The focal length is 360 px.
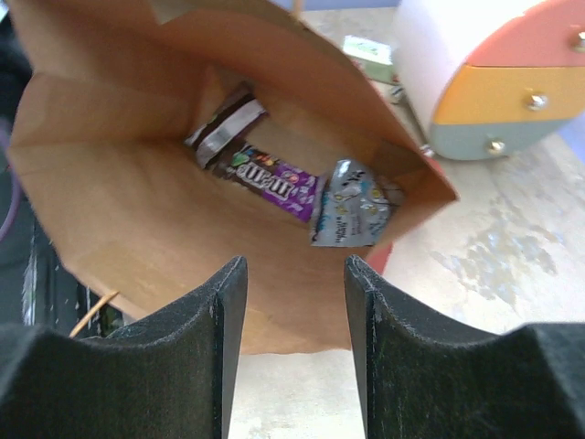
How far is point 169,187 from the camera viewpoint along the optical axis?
0.389 meters

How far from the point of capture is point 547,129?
478 mm

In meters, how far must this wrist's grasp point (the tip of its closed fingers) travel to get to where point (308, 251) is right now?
0.253

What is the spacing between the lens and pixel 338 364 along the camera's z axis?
37.1 centimetres

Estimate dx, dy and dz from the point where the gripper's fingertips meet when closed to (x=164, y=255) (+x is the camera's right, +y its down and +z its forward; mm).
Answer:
(-116, 12, 164)

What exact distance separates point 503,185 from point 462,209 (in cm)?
9.0

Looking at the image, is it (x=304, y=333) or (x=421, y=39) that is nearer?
(x=304, y=333)

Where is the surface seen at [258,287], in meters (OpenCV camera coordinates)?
(-0.037, 0.058, 0.328)

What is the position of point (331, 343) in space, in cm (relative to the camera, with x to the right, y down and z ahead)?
(2.5, 9.2, 27.6)

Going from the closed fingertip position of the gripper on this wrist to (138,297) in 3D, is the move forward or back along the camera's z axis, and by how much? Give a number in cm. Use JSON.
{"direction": "forward", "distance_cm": 11.5}

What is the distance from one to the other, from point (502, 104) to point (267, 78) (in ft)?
0.911

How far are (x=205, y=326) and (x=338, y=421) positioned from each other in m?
0.317

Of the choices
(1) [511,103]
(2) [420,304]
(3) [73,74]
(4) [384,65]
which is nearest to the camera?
(2) [420,304]

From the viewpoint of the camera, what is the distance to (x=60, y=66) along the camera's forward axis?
249 mm

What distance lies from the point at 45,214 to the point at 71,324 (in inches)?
5.87

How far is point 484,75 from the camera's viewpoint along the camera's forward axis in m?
0.382

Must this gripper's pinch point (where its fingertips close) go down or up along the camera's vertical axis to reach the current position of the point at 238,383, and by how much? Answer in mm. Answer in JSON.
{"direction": "down", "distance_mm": 140}

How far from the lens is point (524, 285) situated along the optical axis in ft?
1.462

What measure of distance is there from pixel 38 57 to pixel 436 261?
433 millimetres

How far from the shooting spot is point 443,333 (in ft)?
0.230

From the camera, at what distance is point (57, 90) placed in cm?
25.2

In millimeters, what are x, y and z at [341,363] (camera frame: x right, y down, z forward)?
(45, 144, 372)

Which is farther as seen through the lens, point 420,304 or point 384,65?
point 384,65

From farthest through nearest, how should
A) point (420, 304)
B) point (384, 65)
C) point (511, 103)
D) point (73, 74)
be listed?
point (384, 65) → point (511, 103) → point (73, 74) → point (420, 304)

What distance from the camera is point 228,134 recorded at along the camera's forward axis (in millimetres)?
446

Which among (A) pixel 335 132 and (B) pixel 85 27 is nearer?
(B) pixel 85 27

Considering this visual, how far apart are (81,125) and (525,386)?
0.342 m
